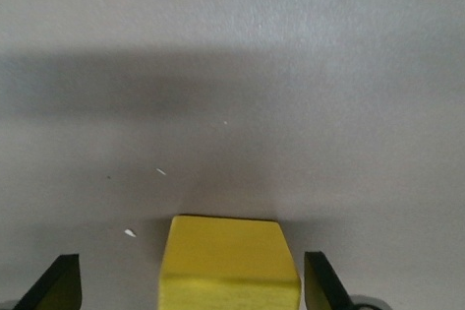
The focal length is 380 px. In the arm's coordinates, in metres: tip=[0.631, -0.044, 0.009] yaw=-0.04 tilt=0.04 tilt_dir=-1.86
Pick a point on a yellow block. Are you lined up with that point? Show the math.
Yellow block: at (230, 287)
Going straight down, the gripper lands at: (192, 260)
Gap right in the image ≈ 0.015 m
Gap up in the image ≈ 0.007 m (measured in the arm's xy plane; from this camera angle, the point appears below the landing spot)
Image right, in the arm's axes = (cos(yaw), sin(yaw)) = (cos(-0.04), sin(-0.04)) = (0.999, -0.040)
Image up, in the arm's axes = (-sin(yaw), cos(yaw)) = (0.040, 0.999)
Move = gap right * image right + gap up * image up = 0.015 * (0.999, -0.040) + 0.007 * (0.040, 0.999) = (0.015, 0.006) m
New position = tip + move = (0.631, -0.044) + (0.015, 0.006) = (0.646, -0.038) m
Length of the move = sqrt(0.015^2 + 0.006^2) = 0.016 m
Lined up (within 0.02 m)? 0.016 < 0.02, so yes
